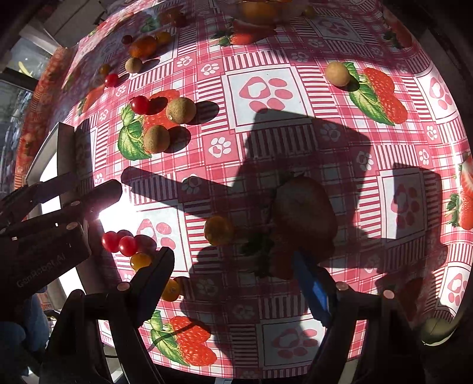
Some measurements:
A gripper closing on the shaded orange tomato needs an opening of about 23 millimetres.
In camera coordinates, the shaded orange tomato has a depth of 133 millimetres.
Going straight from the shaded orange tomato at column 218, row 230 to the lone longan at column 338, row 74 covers 172 millimetres.
